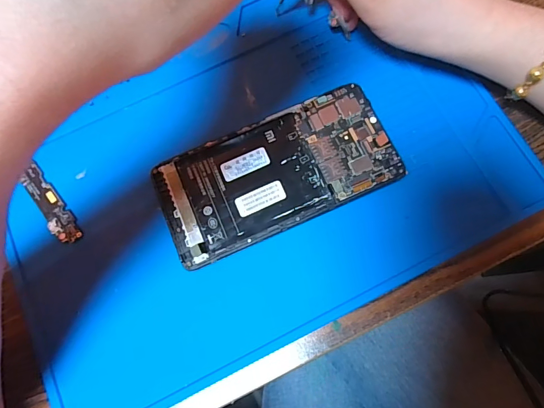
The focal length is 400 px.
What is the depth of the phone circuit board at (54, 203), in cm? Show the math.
Edge pixels: (26, 169), (74, 242)
Actual size parallel to the image plane ≈ 5.6 cm
Size in the image = sqrt((74 - 26)^2 + (242 - 169)^2) = 87 px
Distance from the camera = focal length * actual size / size in the image = 400 * 5.6 / 87 = 25.7 cm
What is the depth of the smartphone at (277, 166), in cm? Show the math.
Edge pixels: (167, 222), (383, 127)
Actual size parallel to the image plane ≈ 15.0 cm
Size in the image = sqrt((383 - 167)^2 + (222 - 127)^2) = 236 px
Distance from the camera = focal length * actual size / size in the image = 400 * 15.0 / 236 = 25.4 cm
